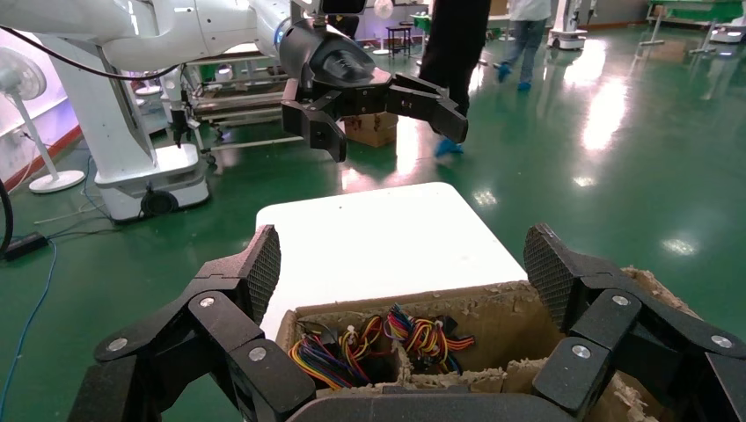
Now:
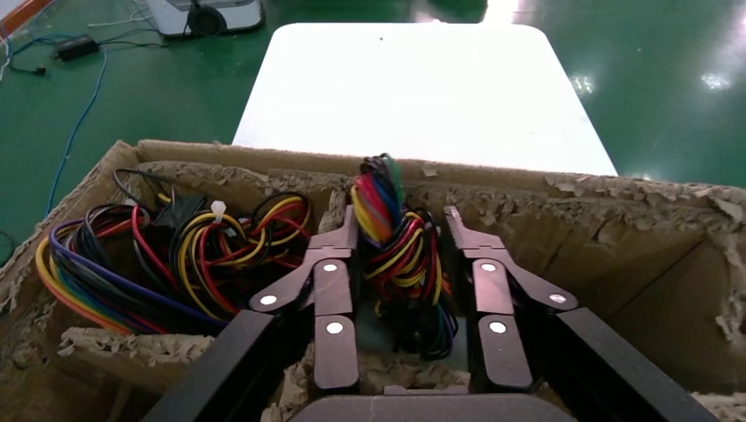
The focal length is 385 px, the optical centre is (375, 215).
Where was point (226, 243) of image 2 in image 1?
[351, 349]
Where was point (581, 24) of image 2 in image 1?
[472, 160]
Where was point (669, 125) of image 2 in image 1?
[558, 224]
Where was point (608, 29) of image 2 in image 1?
[492, 161]
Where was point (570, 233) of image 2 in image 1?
[502, 310]
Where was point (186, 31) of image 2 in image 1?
[141, 214]
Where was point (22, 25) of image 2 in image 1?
out of view
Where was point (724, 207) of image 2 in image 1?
hidden
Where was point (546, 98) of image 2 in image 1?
[466, 230]
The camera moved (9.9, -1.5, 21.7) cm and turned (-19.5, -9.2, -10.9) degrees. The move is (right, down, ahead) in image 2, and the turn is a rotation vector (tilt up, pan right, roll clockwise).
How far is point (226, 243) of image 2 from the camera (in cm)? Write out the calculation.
In image 1: (351, 349)
Lens distortion: small
Corrected for the turn = (351, 349) rotated by (19.5, 9.2, 10.9) degrees = (401, 213)
Shift in x = 401 - 226 = 175 px
Pixels from centre = 401 - 375 = 26 px
Depth = (focal length * move right - pixels from centre * move ahead) / shift = (385 * 9.9 - 26 * 21.7) / 175 = (3811.5 - 564.2) / 175 = 3247.3 / 175 = 18.6 cm
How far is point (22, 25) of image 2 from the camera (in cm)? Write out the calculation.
In image 1: out of view, so can't triangulate
Estimated depth ≈ 236.2 cm
